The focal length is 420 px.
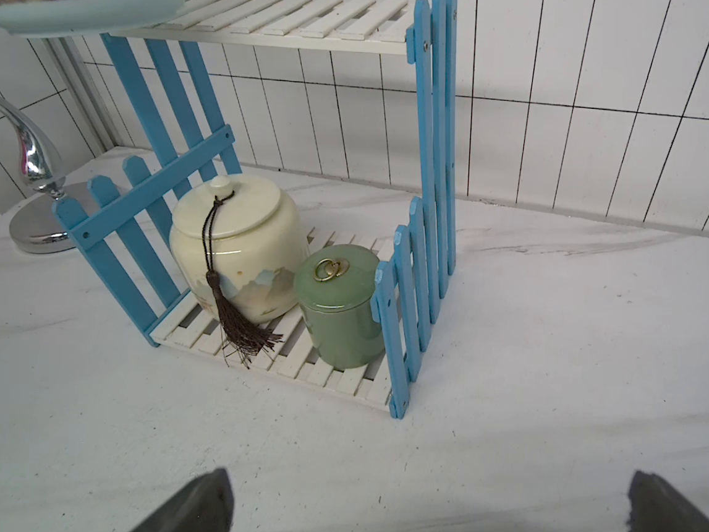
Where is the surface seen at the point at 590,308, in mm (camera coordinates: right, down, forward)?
(270, 46, 433)

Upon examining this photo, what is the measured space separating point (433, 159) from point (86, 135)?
0.827m

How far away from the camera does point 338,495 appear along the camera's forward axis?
0.349 metres

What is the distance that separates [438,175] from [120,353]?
0.388 meters

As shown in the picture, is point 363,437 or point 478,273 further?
point 478,273

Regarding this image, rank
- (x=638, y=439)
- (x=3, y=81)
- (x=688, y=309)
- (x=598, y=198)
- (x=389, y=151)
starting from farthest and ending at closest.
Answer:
(x=3, y=81)
(x=389, y=151)
(x=598, y=198)
(x=688, y=309)
(x=638, y=439)

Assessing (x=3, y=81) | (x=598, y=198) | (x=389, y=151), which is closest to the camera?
(x=598, y=198)

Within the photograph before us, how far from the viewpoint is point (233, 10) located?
369 millimetres

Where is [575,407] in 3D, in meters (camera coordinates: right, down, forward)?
(0.207, 0.124, 0.358)

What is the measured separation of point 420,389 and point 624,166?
0.396m

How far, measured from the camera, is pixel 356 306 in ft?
1.178

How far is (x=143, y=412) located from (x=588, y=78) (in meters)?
0.597

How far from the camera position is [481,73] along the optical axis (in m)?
0.535

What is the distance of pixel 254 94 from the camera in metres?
0.744

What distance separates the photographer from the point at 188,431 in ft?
1.376

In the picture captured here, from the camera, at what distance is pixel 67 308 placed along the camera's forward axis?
1.881ft

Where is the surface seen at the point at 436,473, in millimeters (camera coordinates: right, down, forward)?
(72, 163, 344)

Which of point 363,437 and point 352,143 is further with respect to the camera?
point 352,143

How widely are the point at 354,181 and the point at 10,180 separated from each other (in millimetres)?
567

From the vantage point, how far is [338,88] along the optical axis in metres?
0.661

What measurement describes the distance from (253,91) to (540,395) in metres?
0.637

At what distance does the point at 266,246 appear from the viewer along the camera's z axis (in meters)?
0.410

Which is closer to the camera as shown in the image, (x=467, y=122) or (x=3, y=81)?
(x=467, y=122)
